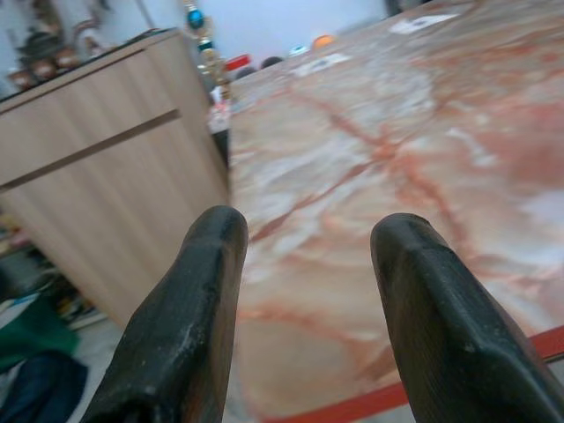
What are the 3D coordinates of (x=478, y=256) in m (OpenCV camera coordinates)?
(0.104, 0.024, 0.192)

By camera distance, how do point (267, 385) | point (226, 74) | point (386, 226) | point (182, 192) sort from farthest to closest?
1. point (226, 74)
2. point (182, 192)
3. point (267, 385)
4. point (386, 226)

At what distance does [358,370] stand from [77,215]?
107.7 centimetres

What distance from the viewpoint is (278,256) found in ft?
0.834

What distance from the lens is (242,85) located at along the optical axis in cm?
82.2

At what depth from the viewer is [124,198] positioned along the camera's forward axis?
1.028 meters

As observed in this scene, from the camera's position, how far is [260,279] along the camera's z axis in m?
0.239

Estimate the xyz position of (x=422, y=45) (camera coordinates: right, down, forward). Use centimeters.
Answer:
(22.9, -27.7, 59.3)

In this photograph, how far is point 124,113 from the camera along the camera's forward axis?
0.903m

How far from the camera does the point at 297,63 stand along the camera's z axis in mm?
829

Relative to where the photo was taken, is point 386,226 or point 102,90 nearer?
point 386,226

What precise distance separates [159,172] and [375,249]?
97.6 centimetres

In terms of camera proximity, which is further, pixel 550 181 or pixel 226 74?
pixel 226 74

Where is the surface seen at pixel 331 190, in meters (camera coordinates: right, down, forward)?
(0.040, -0.018, 0.302)

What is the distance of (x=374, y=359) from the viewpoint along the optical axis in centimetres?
16.4

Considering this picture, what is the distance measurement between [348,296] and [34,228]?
3.692 ft

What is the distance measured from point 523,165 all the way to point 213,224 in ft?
0.785

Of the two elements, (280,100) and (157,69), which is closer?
(280,100)

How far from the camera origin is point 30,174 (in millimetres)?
949

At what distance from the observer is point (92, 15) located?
3.615 ft

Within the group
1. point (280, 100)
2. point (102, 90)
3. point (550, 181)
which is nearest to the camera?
point (550, 181)

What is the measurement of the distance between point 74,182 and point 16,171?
5.41 inches

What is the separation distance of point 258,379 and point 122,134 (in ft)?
2.956
